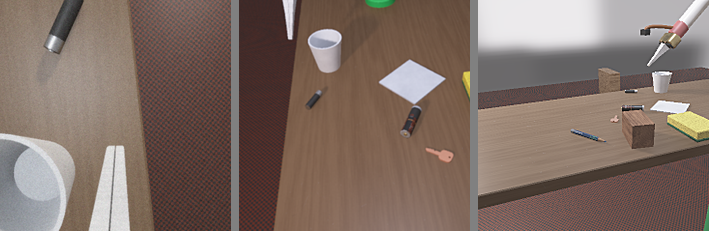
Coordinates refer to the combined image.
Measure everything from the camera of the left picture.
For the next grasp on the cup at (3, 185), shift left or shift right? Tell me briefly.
Easy: left.
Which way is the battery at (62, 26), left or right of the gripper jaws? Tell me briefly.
Left.
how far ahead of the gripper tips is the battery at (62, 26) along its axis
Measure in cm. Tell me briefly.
12.5 centimetres from the fingertips.
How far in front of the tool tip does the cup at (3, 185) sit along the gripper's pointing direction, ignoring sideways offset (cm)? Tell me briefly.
About 3.3 centimetres along the axis.
